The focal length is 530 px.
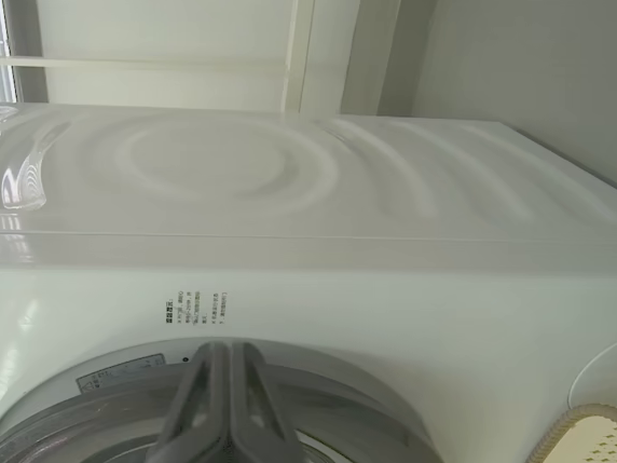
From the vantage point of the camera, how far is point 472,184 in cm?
61.6

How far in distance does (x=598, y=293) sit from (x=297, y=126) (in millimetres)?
425

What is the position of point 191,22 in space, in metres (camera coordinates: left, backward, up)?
(0.271, -1.242, 0.468)

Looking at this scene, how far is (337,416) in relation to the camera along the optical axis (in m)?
0.413

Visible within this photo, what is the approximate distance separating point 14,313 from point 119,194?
0.153m

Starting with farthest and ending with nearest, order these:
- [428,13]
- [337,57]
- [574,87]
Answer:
[337,57] > [428,13] > [574,87]

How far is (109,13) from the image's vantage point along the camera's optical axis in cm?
120.1

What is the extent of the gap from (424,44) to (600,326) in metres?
0.817

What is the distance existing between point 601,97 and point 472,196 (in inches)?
9.91

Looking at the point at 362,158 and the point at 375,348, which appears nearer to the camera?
the point at 375,348

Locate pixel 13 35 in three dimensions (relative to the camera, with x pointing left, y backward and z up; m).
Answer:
(0.673, -1.180, 0.453)

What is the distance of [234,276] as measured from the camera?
392 mm

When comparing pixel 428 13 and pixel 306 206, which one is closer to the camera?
pixel 306 206

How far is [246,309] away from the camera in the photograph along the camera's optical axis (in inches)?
15.98

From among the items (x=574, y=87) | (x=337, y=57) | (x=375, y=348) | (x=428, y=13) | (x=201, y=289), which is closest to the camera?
(x=201, y=289)

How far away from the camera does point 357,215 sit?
0.502 m

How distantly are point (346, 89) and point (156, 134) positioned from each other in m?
0.822

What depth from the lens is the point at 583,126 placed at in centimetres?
74.0

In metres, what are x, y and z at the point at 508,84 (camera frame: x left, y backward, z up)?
(-0.291, -0.899, 0.215)

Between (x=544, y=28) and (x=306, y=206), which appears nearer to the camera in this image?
(x=306, y=206)

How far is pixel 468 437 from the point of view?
52.4 centimetres

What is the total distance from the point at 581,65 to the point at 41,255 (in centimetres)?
68.9

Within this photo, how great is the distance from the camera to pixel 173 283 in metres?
0.383
